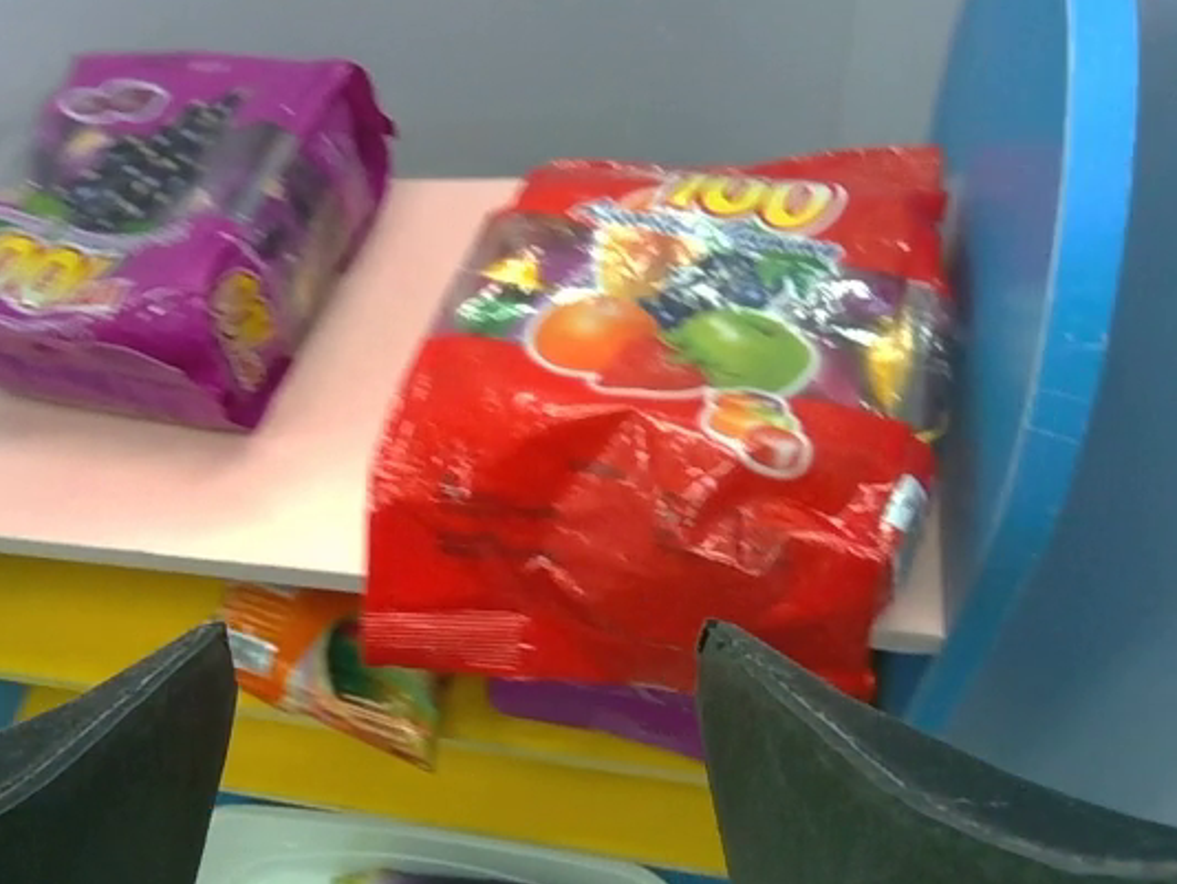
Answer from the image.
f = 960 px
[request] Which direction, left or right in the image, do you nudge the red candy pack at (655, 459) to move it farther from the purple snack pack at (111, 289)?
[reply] Right.
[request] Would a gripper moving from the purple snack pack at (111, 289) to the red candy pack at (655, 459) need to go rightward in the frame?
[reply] Yes.
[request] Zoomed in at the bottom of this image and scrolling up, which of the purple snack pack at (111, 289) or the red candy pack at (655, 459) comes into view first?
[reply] The red candy pack.
